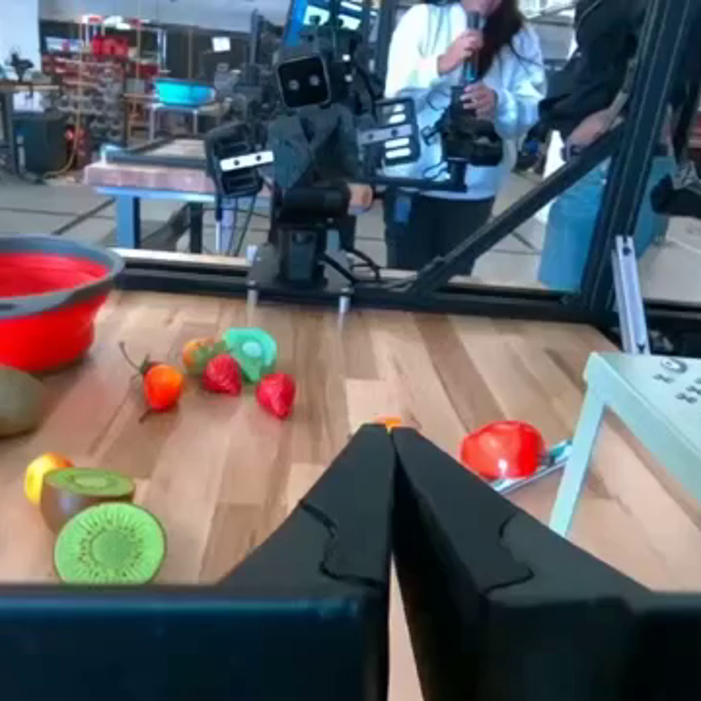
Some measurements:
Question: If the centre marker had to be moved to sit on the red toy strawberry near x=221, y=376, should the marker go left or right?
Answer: left

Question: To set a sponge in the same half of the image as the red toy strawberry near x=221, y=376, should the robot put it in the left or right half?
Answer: left

